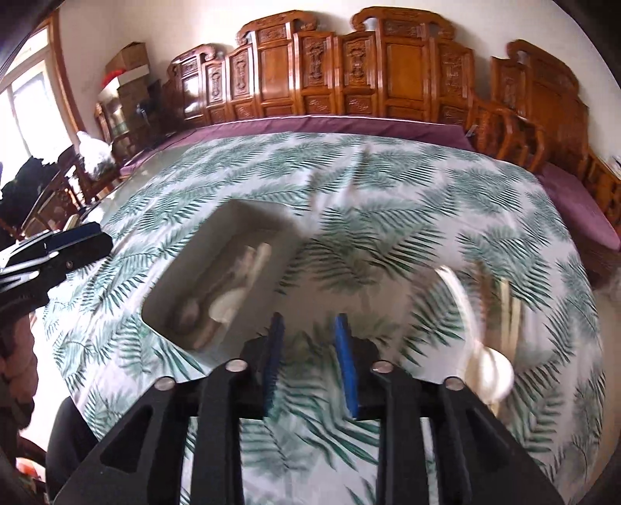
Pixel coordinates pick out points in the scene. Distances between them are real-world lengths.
pixel x=245, y=431 ↔ pixel x=244, y=235 distance: 0.259 m
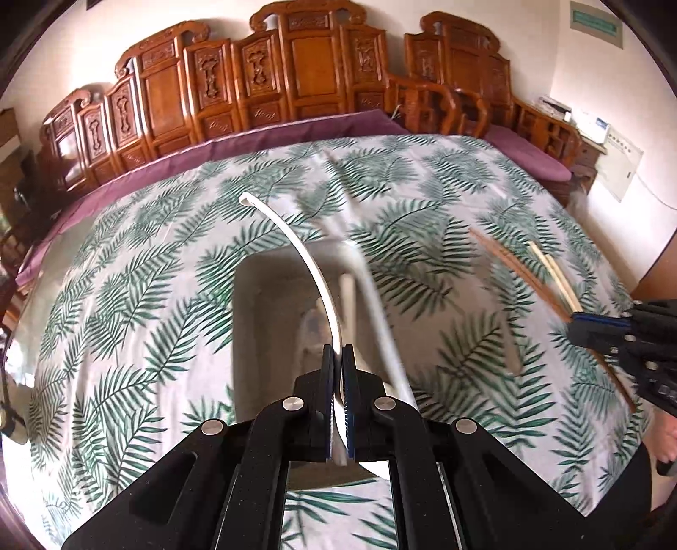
pixel x=364, y=390 ↔ pixel x=520, y=201 distance: 0.510 m
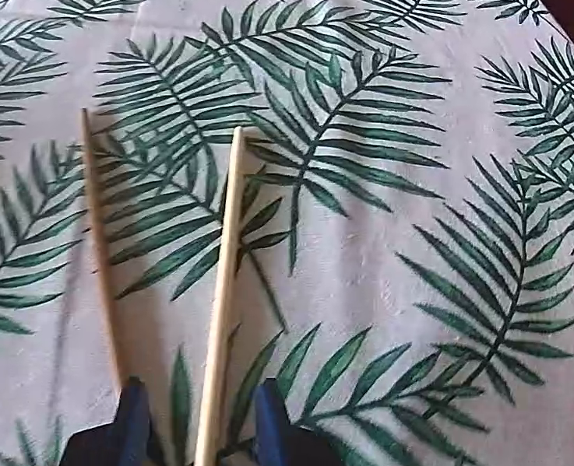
pixel x=149, y=394 ↔ pixel x=508, y=104 distance: 0.223 m
